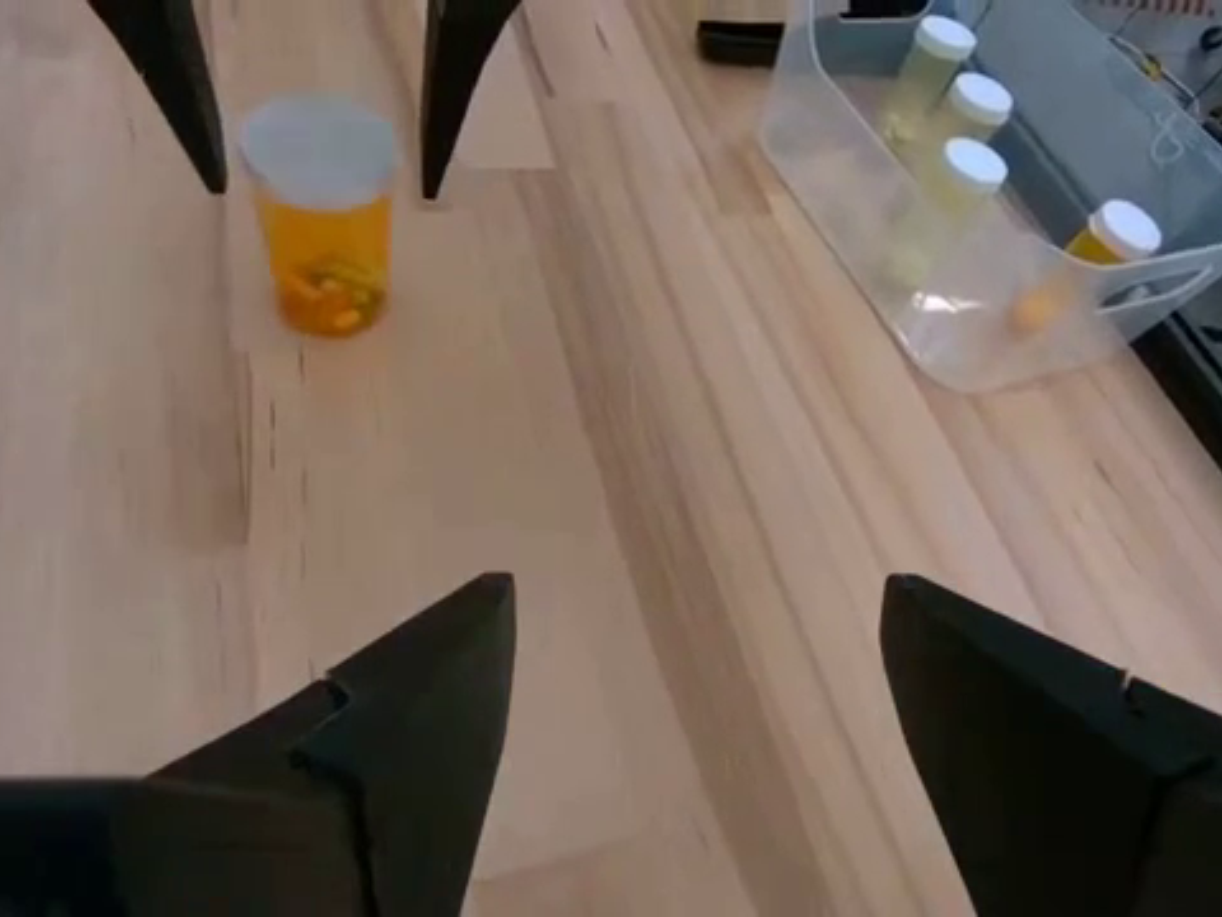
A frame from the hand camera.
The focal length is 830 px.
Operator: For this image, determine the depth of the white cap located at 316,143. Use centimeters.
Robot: It's 24.2 centimeters away.
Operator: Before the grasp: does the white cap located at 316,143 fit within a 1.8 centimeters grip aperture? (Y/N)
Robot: N.
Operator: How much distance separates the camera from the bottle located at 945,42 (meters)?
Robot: The bottle located at 945,42 sits about 0.371 meters away.
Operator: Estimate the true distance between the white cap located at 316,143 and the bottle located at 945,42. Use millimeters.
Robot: About 285 millimeters, straight-line.
